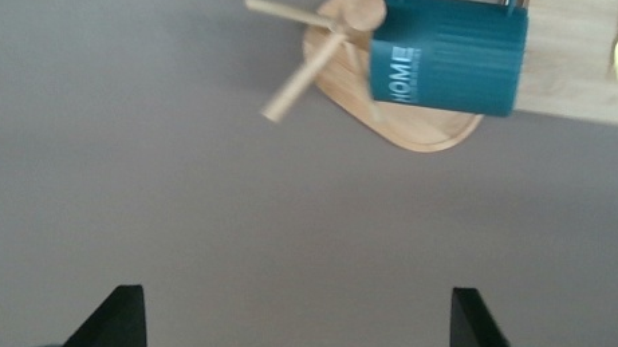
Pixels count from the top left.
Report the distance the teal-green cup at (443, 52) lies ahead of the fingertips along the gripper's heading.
Close to 16.9 centimeters.
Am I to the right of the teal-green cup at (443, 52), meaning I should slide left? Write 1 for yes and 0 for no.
0
